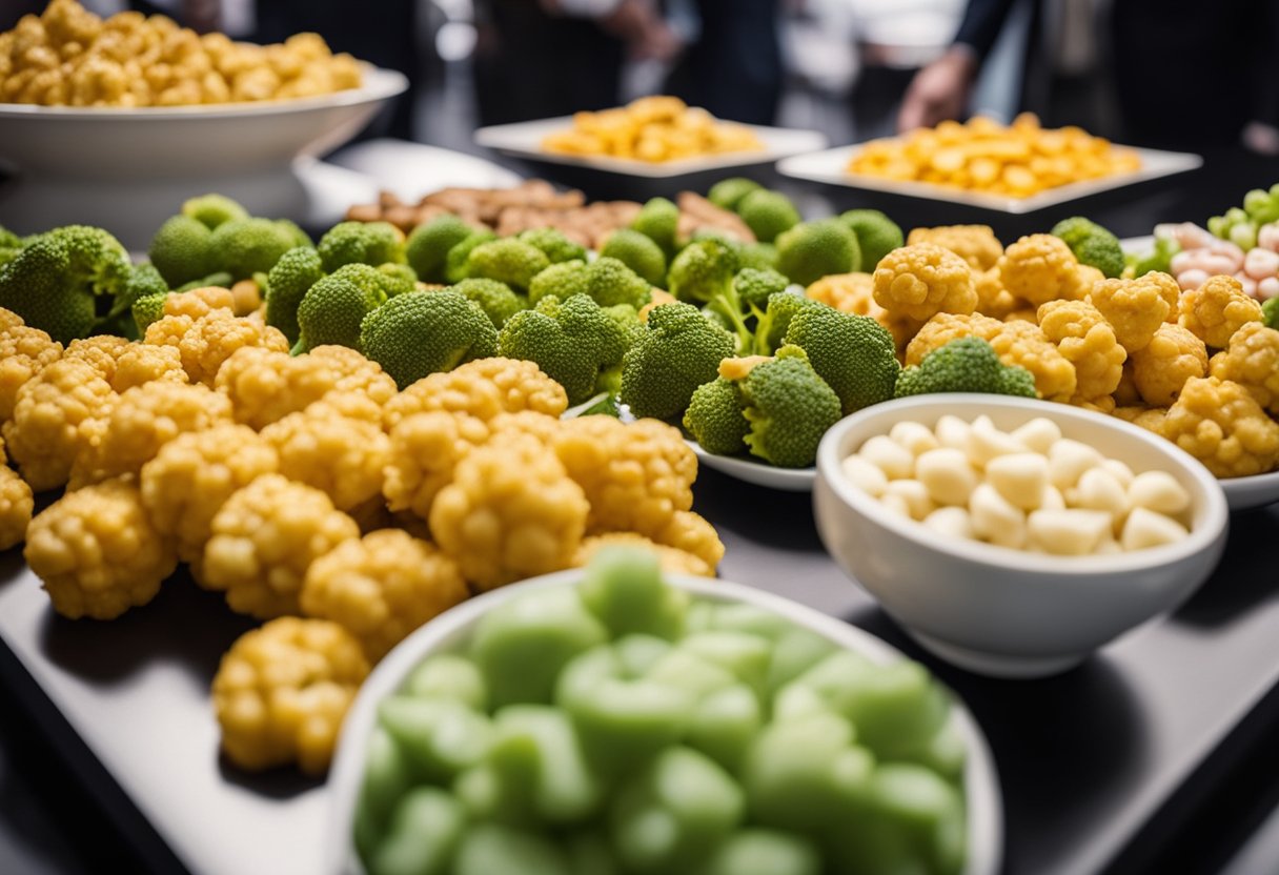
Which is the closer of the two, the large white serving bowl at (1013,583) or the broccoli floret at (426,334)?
The nearer one is the large white serving bowl.
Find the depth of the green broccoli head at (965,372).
Roughly 59.9 cm from the viewpoint.
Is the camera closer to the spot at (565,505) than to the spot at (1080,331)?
Yes
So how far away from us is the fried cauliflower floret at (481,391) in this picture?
The camera is 57.7 cm from the fried cauliflower floret at (481,391).
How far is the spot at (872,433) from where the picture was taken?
Roughly 57.8 cm.
